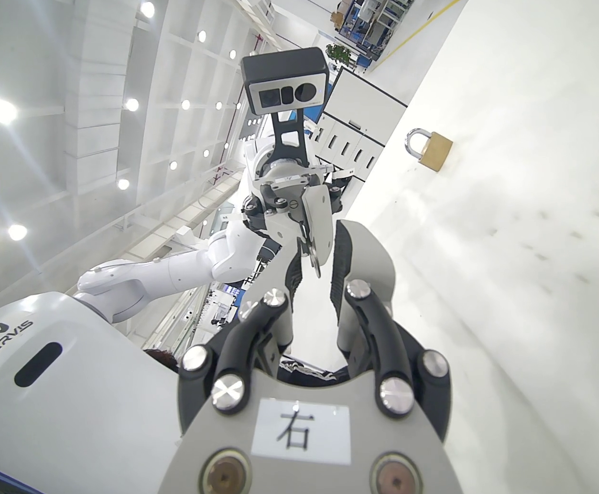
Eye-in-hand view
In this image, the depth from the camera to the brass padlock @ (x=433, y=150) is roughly 28.0 cm.
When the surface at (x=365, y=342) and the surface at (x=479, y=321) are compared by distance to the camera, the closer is the surface at (x=365, y=342).
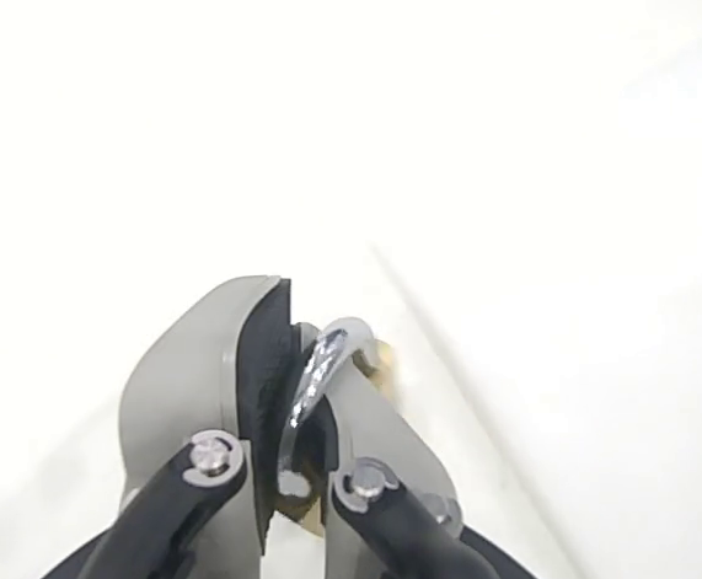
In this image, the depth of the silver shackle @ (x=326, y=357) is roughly 12.1 cm.
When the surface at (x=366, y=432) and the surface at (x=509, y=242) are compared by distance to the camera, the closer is the surface at (x=366, y=432).
